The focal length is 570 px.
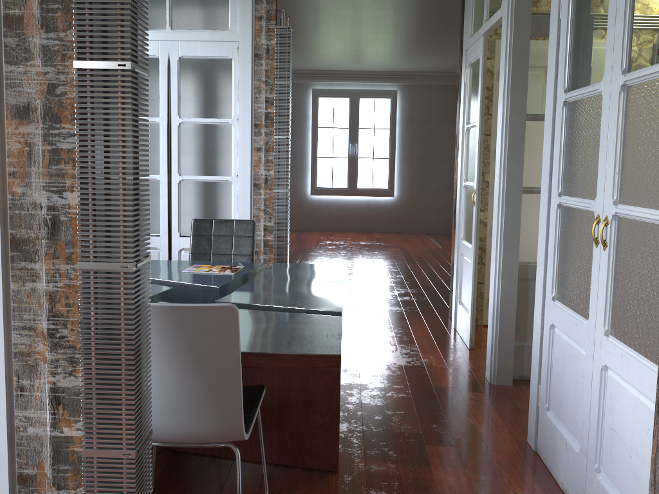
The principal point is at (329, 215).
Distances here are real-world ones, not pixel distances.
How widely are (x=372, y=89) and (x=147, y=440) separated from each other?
32.5 ft

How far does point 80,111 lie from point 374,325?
3765mm

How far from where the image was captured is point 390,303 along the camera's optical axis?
533cm

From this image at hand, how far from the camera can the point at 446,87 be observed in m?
10.6

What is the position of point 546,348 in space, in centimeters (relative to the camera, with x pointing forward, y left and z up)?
(252, -96, -59)

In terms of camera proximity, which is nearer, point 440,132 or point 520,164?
point 520,164

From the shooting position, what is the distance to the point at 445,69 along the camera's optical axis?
10.2m

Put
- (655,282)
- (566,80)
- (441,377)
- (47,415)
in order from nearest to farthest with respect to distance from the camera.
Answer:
1. (47,415)
2. (655,282)
3. (566,80)
4. (441,377)

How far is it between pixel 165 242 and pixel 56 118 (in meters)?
3.31

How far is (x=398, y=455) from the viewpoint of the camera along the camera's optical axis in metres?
2.57

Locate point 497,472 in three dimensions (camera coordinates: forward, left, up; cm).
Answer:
(244, -72, -110)

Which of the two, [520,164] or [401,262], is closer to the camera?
[520,164]

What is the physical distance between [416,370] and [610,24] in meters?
2.37

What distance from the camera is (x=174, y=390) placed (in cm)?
161

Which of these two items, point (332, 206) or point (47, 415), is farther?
point (332, 206)

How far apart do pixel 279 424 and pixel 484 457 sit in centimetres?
94

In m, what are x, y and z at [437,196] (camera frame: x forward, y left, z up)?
(10.79, -2.05, 0.35)

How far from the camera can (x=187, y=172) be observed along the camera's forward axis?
15.3ft

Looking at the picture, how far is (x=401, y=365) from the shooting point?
12.2 ft

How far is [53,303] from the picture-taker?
1182mm

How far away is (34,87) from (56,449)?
758 mm

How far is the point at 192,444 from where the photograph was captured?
1.75 meters

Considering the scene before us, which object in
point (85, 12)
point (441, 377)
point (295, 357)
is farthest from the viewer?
point (441, 377)
